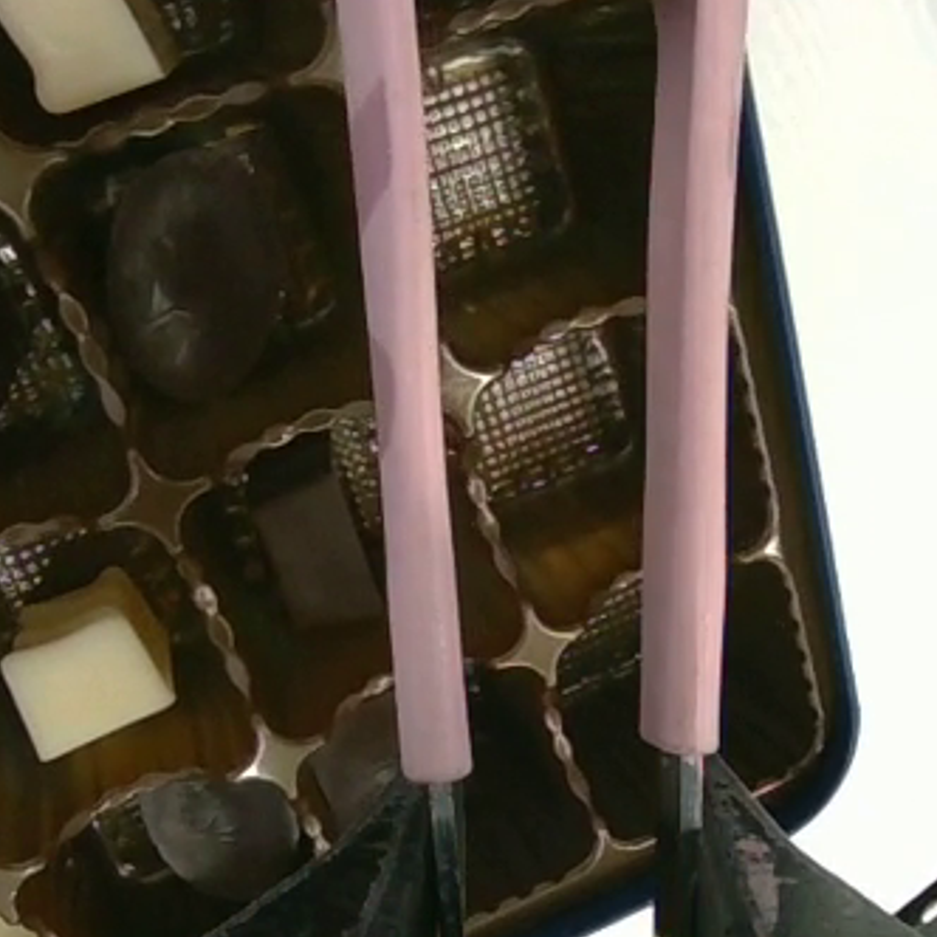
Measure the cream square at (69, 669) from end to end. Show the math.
Actual span ~ 2.2 cm
Edges: (13, 695), (160, 630)
Span in pixels = sqrt((160 - 13)**2 + (695 - 630)**2) = 161 px
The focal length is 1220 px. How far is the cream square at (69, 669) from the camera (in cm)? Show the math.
Depth = focal length * actual span / span in pixels = 1220 * 2.2 / 161 = 16.7 cm
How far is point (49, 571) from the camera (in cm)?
19.3
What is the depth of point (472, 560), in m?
0.190
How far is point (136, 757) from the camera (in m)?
0.183
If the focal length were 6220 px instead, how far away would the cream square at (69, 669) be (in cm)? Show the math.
Depth = focal length * actual span / span in pixels = 6220 * 2.2 / 161 = 85.0 cm
